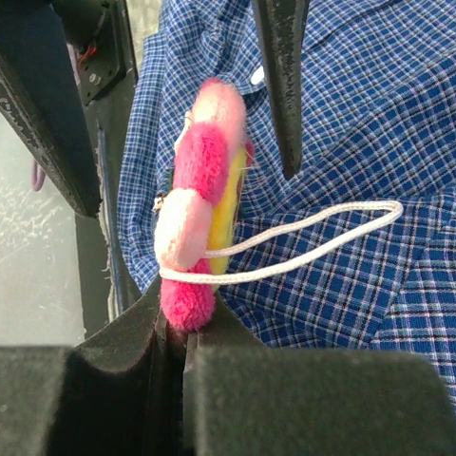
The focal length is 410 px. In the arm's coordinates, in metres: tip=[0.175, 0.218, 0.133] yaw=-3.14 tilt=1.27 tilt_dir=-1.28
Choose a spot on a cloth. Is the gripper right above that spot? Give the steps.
Cloth: at (450, 106)
Going straight down, the gripper lands at: (333, 304)
Error right in the image: about 0.077 m
Error up in the image: about 0.089 m
Image right, in the arm's axes = (cos(yaw), sin(yaw)) = (cos(-3.14), sin(-3.14)) = (-1.000, -0.002)
Image up, in the arm's axes = (-sin(yaw), cos(yaw)) = (0.002, -1.000)
Move = error right * image right + error up * image up = 0.077 * (-1.000, -0.002) + 0.089 * (0.002, -1.000) = (-0.077, -0.089) m
Target = tip + move = (0.175, 0.218) + (-0.077, -0.089) = (0.098, 0.129) m
Distance to move = sqrt((-0.077)^2 + (-0.089)^2) = 0.118 m
Lined up (within 0.02 m)? 0.118 >= 0.02, so no
